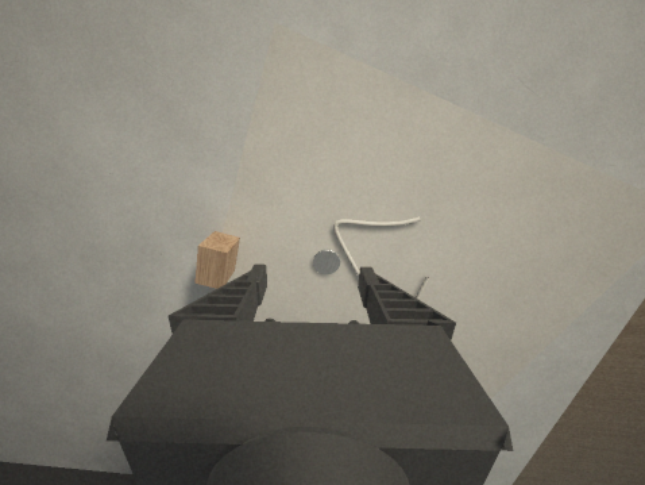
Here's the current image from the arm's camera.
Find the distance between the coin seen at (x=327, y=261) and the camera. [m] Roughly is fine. Approximately 0.22 m.
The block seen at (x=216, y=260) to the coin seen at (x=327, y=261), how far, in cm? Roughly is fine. Approximately 9 cm.
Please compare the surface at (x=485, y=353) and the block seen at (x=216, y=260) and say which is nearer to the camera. The block seen at (x=216, y=260).
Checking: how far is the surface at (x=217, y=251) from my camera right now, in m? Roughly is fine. Approximately 0.19 m.
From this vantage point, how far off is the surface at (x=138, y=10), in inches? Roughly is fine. Approximately 6 in.
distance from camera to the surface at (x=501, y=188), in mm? Approximately 199 mm.
